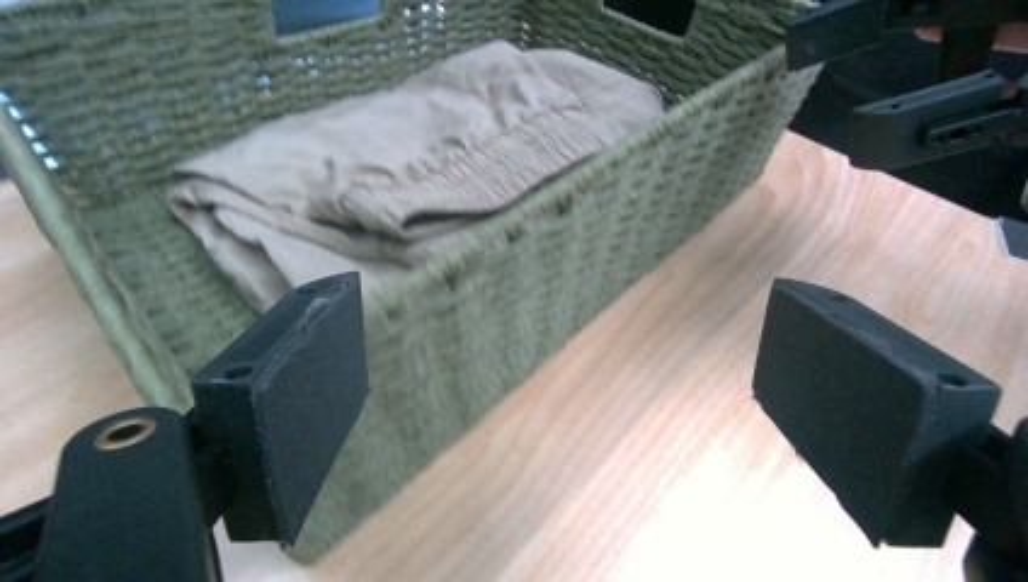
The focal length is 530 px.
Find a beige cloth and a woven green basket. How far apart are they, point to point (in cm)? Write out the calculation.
Beige cloth: pixel (352, 187), depth ~ 27.5 cm
Woven green basket: pixel (141, 78), depth ~ 28.8 cm
Gap in the image plane ~ 13.7 cm
Depth gap = 28.8 - 27.5 = 1.3 cm
Total distance = sqrt(gap in the image plane**2 + depth gap**2) = sqrt(13.7**2 + 1.3**2) = 13.8 cm
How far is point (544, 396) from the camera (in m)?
0.257
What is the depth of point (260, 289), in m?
0.278
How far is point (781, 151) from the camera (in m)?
0.422
